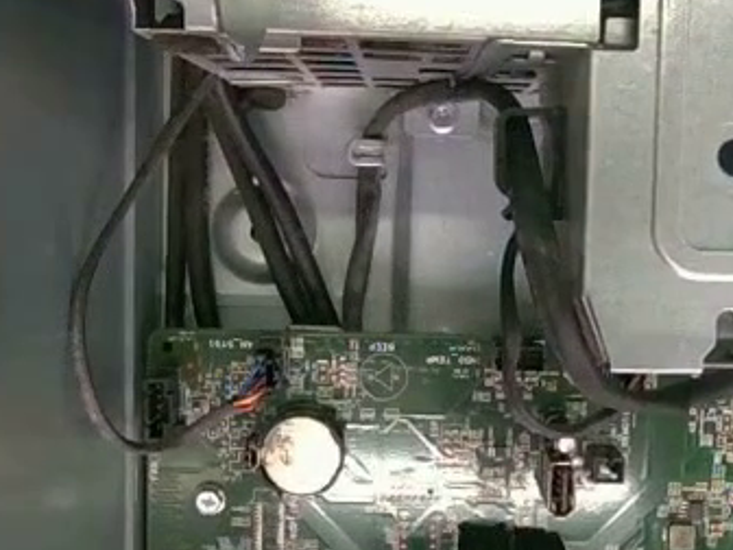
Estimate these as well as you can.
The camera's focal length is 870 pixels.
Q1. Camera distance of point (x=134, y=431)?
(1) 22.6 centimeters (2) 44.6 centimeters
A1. (1)

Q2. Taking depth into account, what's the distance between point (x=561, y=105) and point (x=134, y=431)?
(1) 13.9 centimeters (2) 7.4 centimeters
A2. (1)

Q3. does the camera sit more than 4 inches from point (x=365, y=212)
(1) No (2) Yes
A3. (2)

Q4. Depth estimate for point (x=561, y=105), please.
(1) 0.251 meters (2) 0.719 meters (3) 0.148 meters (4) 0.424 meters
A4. (3)

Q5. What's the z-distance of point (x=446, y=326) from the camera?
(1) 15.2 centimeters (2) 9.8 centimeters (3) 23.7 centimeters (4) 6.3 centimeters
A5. (3)

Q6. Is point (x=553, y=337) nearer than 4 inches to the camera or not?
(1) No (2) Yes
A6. (1)

